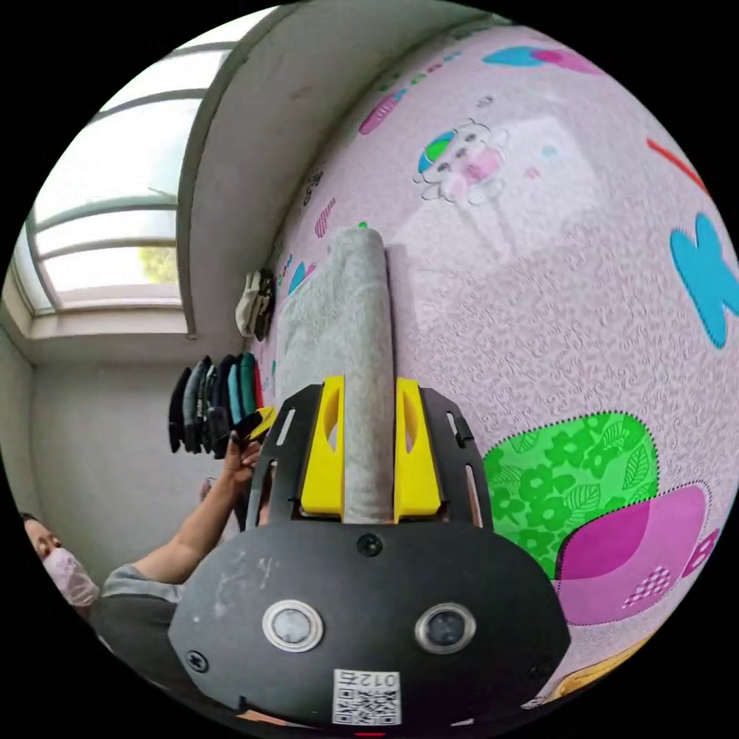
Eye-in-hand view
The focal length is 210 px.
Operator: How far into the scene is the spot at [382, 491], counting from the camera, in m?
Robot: 0.199 m
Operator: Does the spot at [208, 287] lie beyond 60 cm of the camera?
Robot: Yep
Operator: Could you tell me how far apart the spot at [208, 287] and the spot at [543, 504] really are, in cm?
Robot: 150.4 cm
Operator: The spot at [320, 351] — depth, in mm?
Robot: 304 mm
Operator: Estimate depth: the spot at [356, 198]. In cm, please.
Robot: 32.1 cm
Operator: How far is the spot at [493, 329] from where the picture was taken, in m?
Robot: 0.154 m
